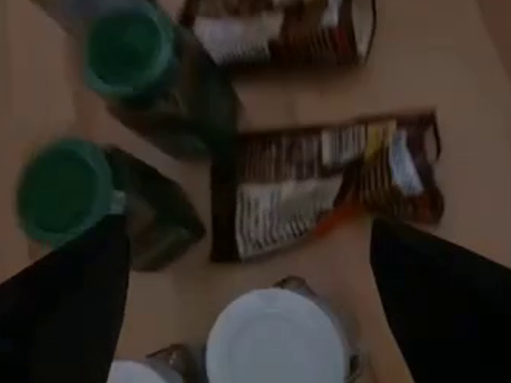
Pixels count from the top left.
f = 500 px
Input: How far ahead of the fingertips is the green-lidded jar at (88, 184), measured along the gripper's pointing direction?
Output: 3.2 inches.
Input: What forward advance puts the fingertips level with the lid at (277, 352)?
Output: 1.2 inches.
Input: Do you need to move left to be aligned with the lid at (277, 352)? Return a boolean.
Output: False
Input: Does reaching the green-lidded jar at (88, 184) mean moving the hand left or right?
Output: Left.
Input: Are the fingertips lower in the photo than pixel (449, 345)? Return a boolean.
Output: False.
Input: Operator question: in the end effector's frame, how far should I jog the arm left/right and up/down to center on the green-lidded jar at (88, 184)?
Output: Left by 2.3 inches, down by 1.0 inches.
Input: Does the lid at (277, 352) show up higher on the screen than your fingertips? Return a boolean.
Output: False.
